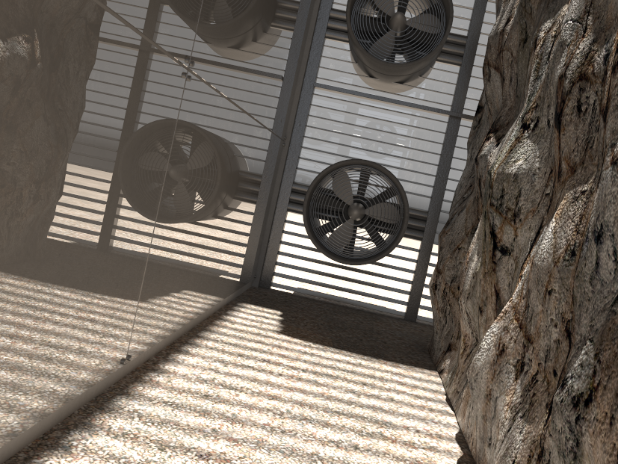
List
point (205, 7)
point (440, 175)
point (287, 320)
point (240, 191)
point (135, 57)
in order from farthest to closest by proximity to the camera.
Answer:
1. point (440, 175)
2. point (287, 320)
3. point (240, 191)
4. point (205, 7)
5. point (135, 57)

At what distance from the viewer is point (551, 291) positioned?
411cm

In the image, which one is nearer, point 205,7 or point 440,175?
point 205,7

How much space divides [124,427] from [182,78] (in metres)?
2.57

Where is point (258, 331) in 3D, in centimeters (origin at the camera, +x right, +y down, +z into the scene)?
(-61, 121, 813)

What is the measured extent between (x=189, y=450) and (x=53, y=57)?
256cm

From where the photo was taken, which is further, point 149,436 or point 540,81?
point 540,81

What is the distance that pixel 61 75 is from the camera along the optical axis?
10.8ft

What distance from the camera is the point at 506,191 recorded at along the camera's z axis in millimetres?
5503

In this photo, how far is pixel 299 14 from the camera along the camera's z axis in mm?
9782

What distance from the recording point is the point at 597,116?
163 inches

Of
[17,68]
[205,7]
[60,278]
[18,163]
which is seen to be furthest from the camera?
[205,7]

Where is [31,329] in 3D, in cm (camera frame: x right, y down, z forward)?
(-148, 52, 361)

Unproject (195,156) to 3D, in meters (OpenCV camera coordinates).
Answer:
(-1.02, -0.68, 5.98)

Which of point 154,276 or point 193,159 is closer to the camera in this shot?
point 154,276

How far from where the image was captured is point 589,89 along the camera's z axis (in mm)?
4288

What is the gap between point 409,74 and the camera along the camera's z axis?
10501 mm

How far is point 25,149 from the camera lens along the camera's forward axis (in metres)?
3.12

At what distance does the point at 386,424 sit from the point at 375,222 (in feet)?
19.5

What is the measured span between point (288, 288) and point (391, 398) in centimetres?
514

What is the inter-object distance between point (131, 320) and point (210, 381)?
99cm

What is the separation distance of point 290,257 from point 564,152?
7405 millimetres

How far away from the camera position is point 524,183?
530 cm
